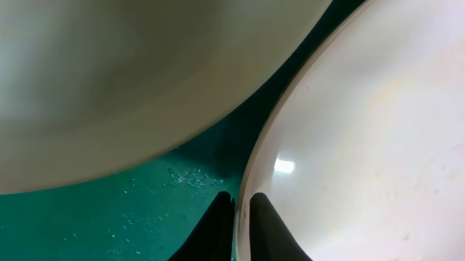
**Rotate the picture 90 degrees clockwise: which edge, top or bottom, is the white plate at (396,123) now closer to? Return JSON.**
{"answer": "bottom"}

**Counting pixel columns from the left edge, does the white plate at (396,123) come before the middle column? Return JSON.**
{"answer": "no"}

